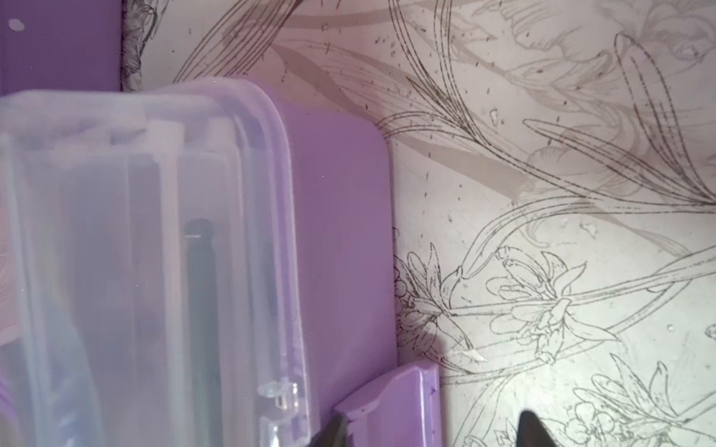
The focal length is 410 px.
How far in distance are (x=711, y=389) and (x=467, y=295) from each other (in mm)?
92

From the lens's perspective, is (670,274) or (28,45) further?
(28,45)

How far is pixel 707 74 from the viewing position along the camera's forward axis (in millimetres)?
114

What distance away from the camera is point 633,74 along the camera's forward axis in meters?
0.127

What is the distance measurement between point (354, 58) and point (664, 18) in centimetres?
12.9

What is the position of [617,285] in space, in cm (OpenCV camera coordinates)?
(9.5, 2.1, 13.9)

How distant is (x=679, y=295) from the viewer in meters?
0.127

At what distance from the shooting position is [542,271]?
0.510 feet

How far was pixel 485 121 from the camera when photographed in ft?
0.532

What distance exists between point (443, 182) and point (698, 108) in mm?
96

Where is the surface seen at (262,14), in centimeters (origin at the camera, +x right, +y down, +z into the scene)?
(-4.9, -10.6, 23.2)

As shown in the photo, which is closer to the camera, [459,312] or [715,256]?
[715,256]

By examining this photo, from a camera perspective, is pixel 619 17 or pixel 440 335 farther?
pixel 440 335

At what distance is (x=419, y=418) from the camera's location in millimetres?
179

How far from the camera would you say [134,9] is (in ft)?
1.003

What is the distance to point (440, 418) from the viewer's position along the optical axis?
0.604 feet

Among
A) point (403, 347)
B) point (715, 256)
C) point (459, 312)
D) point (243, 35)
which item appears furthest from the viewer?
point (243, 35)

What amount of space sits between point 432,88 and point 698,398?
5.81 inches

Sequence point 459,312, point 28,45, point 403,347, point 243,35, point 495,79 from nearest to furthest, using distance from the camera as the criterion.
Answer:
point 495,79 → point 459,312 → point 403,347 → point 243,35 → point 28,45

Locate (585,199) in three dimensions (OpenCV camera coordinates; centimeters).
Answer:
(8.5, -0.8, 14.2)

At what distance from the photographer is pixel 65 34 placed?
0.953 feet

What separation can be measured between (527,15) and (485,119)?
0.039 metres

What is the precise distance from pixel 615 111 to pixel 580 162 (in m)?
0.020
